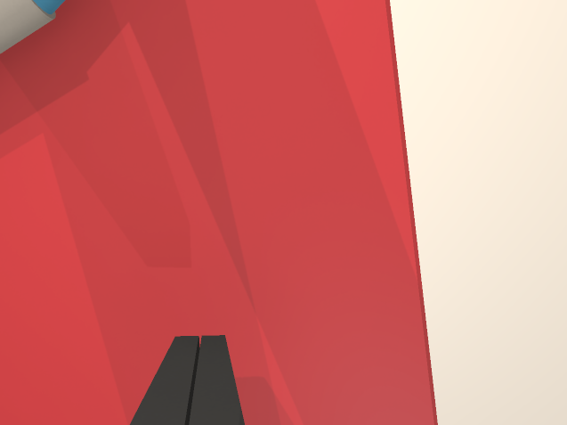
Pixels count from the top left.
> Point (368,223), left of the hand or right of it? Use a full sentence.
For alignment with point (368,223), the direction of travel is right.
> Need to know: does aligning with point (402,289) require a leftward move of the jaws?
no
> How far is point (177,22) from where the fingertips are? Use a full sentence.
Measured from the fingertips, point (177,22) is 10.1 cm away.
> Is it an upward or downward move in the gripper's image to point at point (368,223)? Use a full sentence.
In the camera picture, the vertical way to aim at point (368,223) is up.
